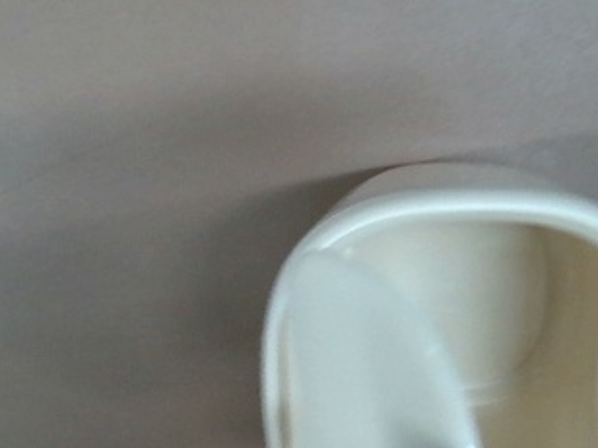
Prompt: quick check: the trash can at [589, 419] or pixel [4, 233] closer to cam?
Response: The trash can at [589, 419].

Prompt: Which is the more faraway one, pixel [164, 268] or pixel [356, 330]?
Response: Pixel [164, 268].

Prompt: How do pixel [282, 344] and pixel [18, 144] compare, which is closer to the camera?
Response: Pixel [282, 344].

Prompt: Estimate, in the real 3D scene, the distance from the trash can at [589, 419] to pixel [18, 144]. Give it in cm.
Response: Approximately 28.5 cm.

Prompt: How much distance separates the camera from pixel [272, 264]? Give it in cm.
Response: Approximately 36.6 cm.

Prompt: Find the distance between pixel [30, 198] and the camera. Give it in cm.
Response: Approximately 37.8 cm.

Prompt: How distant is pixel [356, 330] from pixel [272, 264]? Give it in cm.
Response: Approximately 18.8 cm.

